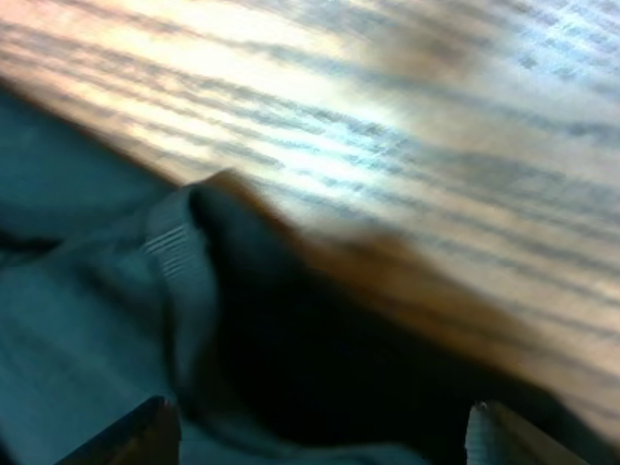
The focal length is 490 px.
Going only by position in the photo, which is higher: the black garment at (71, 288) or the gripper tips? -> The black garment at (71, 288)
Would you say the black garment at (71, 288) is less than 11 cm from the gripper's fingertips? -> Yes
